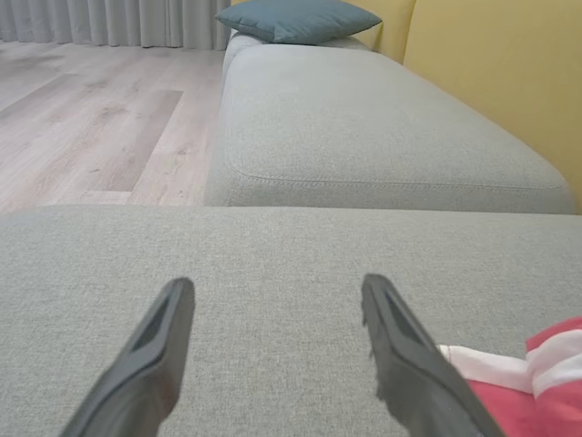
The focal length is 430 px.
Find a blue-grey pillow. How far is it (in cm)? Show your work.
Position in the image: (305, 19)
Edges: (217, 19), (379, 19)
Size in pixels = 379 - 217 = 162 px
Actual size ≈ 63.5 cm
Depth = focal length * actual size / size in pixels = 430 * 63.5 / 162 = 168.5 cm
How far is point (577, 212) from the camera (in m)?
0.698
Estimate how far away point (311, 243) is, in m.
0.374
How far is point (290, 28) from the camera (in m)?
1.495
